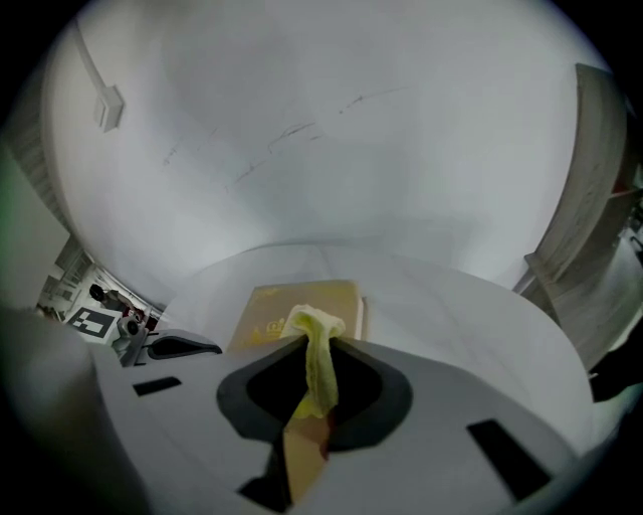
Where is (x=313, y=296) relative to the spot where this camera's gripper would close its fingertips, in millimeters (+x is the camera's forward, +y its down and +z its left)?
(41, -17, -1)

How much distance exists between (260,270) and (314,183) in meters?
0.207

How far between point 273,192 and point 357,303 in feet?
0.852

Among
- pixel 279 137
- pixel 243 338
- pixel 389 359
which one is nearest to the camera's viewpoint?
pixel 389 359

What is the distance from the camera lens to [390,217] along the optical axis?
0.287 m

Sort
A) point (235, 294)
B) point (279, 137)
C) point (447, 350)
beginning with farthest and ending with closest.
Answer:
point (235, 294) → point (279, 137) → point (447, 350)

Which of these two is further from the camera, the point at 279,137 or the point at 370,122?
the point at 279,137

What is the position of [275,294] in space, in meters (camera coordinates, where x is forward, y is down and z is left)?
(0.176, 0.041, 0.053)

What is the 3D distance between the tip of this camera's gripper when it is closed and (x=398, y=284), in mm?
115

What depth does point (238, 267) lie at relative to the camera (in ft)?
1.225

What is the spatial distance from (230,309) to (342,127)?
38.1cm

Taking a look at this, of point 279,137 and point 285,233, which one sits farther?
point 285,233

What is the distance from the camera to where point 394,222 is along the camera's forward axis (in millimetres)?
293

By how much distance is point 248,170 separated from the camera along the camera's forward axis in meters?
0.246

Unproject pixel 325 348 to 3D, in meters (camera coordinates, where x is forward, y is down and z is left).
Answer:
(0.088, 0.056, -0.003)

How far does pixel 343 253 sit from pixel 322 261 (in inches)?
1.43

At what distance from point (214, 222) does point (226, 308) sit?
8.83 inches

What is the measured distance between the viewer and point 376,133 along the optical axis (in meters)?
0.181

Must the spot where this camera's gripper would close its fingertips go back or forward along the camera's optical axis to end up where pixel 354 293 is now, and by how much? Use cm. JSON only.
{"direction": "forward", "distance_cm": 2.3}

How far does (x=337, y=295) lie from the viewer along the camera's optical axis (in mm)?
136

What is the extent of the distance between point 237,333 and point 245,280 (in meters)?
0.172

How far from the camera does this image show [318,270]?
0.770 feet

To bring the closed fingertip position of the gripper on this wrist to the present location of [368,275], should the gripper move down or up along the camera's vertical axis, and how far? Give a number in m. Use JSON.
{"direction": "up", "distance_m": 0.033}

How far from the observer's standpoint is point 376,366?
0.060 metres

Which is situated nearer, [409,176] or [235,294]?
[409,176]

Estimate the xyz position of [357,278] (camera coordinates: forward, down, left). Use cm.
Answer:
(19.4, 2.4, -4.8)

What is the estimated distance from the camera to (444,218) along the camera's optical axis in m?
0.263
